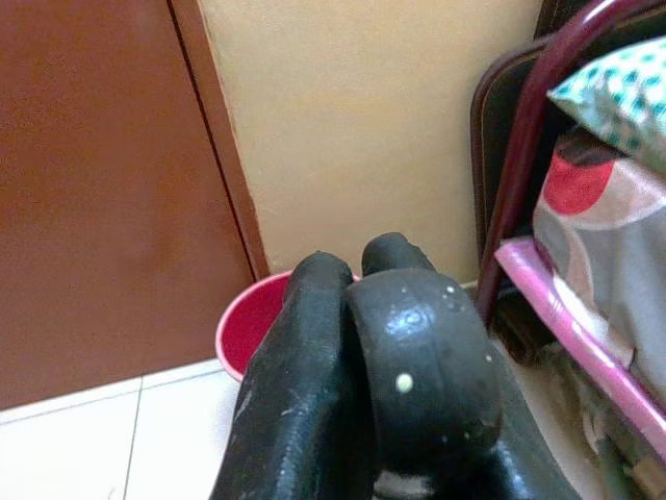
(1) Say which is nearer to the lens: the surface at column 605, row 331 or the surface at column 532, row 250. Reply in plain English.
Solution: The surface at column 605, row 331 is closest.
(2) what is distance of the surface at column 535, row 308 to the camera
Use millimetres. Reply in plain English.
Solution: I'd estimate 671 mm.
(3) Okay, the surface at column 212, row 102 versus the surface at column 167, row 467: which one's closer to the camera? Reply in plain English.
Solution: The closer one is the surface at column 212, row 102.
(4) Depth estimate for the surface at column 154, row 380, please. Use millimetres. Reply in plain English.
Solution: I'd estimate 1000 mm.
